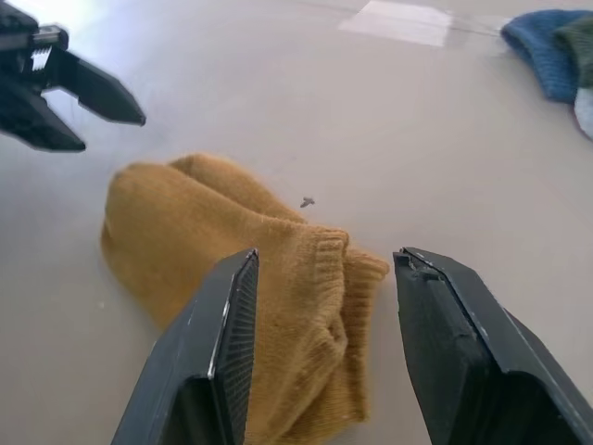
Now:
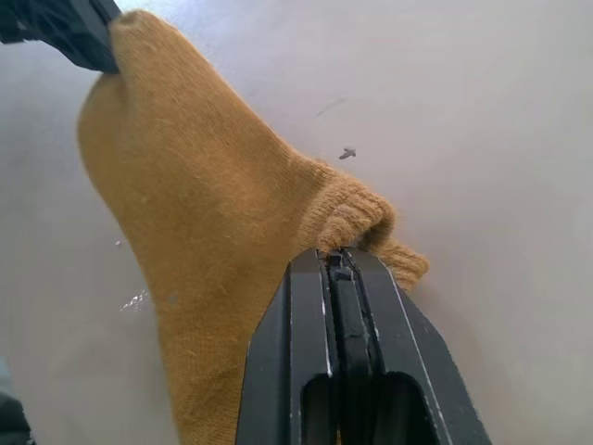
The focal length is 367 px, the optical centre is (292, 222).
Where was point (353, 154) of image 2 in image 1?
[311, 202]
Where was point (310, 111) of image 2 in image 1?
[266, 169]
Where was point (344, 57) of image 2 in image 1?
[286, 120]
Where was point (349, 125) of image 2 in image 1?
[302, 178]
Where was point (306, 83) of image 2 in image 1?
[257, 145]
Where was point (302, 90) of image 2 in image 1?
[255, 151]
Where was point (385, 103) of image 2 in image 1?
[329, 156]
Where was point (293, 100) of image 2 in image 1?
[248, 160]
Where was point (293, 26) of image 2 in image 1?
[236, 96]
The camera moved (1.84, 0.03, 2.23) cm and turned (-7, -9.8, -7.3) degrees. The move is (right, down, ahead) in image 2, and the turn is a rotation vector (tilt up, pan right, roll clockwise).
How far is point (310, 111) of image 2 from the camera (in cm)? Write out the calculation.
In image 1: (266, 169)
Lens distortion: small
Without the rotation = (266, 169) rotated by (7, 9.8, 7.3) degrees = (339, 123)
Shift in x = 339 − 310 = 29 px
Pixels from centre = 339 − 292 = 47 px
Depth = (focal length × move right − pixels from centre × move ahead) / shift = (367 × 1.84 − 47 × 2.23) / 29 = (675.28 − 104.81) / 29 = 570.47 / 29 = 19.7 cm
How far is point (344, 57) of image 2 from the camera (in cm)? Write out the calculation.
In image 1: (286, 120)
Lens distortion: small
Without the rotation = (286, 120) rotated by (7, 9.8, 7.3) degrees = (367, 72)
Shift in x = 367 − 344 = 23 px
Pixels from centre = 367 − 292 = 75 px
Depth = (focal length × move right − pixels from centre × move ahead) / shift = (367 × 1.84 − 75 × 2.23) / 23 = (675.28 − 167.25) / 23 = 508.03 / 23 = 22.1 cm
